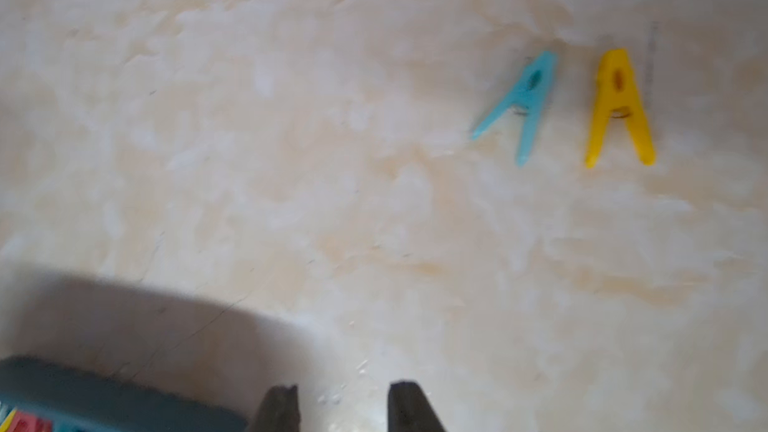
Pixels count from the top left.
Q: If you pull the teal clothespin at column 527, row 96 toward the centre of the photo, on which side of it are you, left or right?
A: left
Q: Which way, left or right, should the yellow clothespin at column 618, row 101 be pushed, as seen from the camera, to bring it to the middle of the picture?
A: left
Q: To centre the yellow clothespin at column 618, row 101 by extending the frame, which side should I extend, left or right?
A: right
